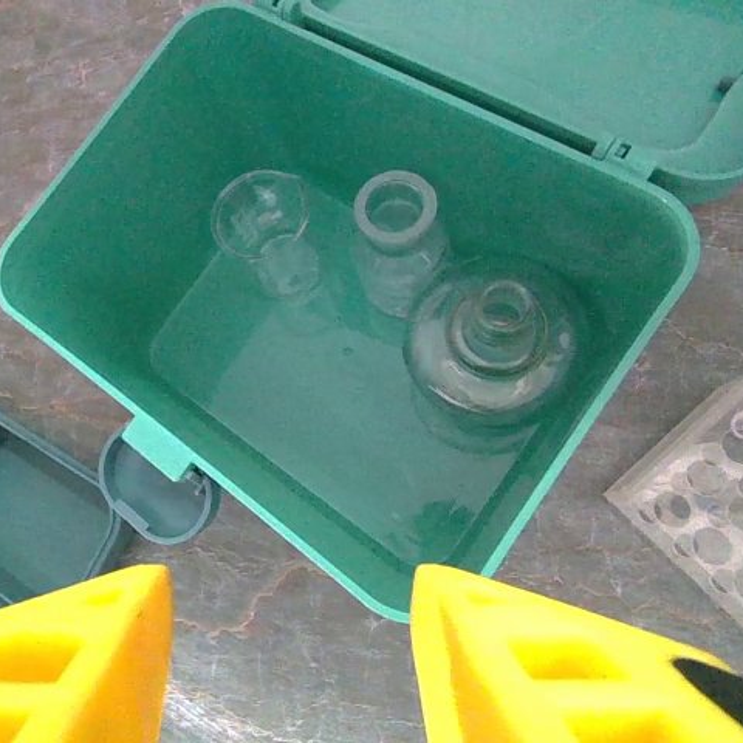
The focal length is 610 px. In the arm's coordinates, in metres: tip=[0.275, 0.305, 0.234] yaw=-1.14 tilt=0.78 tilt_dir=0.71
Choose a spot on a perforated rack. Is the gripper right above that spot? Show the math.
Perforated rack: pixel (719, 482)
Going straight down, the gripper lands at: (382, 568)
Error right in the image ≈ 0.130 m
Error up in the image ≈ 0.032 m
Image right, in the arm's axes = (cos(yaw), sin(yaw)) = (cos(-1.14), sin(-1.14)) = (0.418, -0.909)
Image up, in the arm's axes = (-sin(yaw), cos(yaw)) = (0.909, 0.418)
Move = error right × image right + error up × image up = 0.130 × (0.418, -0.909) + 0.032 × (0.909, 0.418) = (0.083, -0.105) m
Target = tip + move = (0.275, 0.305) + (0.083, -0.105) = (0.358, 0.200) m
Length of the move = √(0.083² + (-0.105)²) = 0.134 m
Lined up (within 0.02 m)? 0.134 ≥ 0.02, so no
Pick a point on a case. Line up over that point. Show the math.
Case: pixel (70, 232)
Going straight down, the gripper lands at: (382, 568)
Error right in the image ≈ -0.125 m
Error up in the image ≈ 0.136 m
Image right, in the arm's axes = (cos(yaw), sin(yaw)) = (cos(-1.14), sin(-1.14)) = (0.418, -0.909)
Image up, in the arm's axes = (-sin(yaw), cos(yaw)) = (0.909, 0.418)
Move = error right × image right + error up × image up = -0.125 × (0.418, -0.909) + 0.136 × (0.909, 0.418) = (0.071, 0.170) m
Target = tip + move = (0.275, 0.305) + (0.071, 0.170) = (0.346, 0.475) m
Length of the move = √(0.071² + 0.170²) = 0.184 m
Lined up to begin with (within 0.02 m)? 0.184 ≥ 0.02, so no
